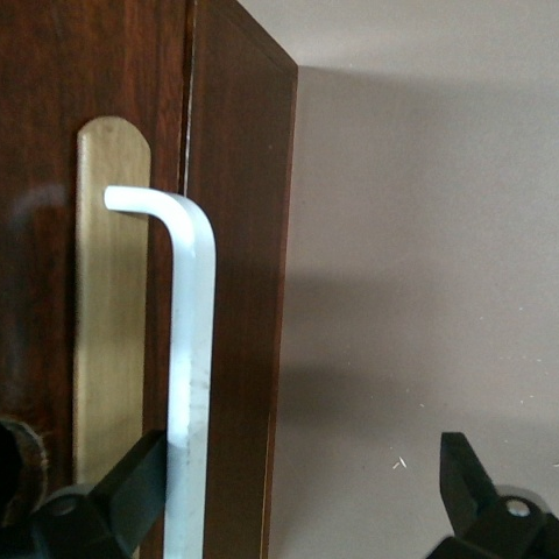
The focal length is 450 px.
Horizontally, the handle seen at (189, 348) is offset from the gripper to the left.
The handle seen at (189, 348) sits 13.2 cm from the camera.
The lateral and vertical move bringing the gripper in line with the brass plate seen at (108, 302) is 6.1 cm to the left and 5.8 cm up.
Going by the hand-eye camera, the hand must shift toward the handle seen at (189, 348) up.
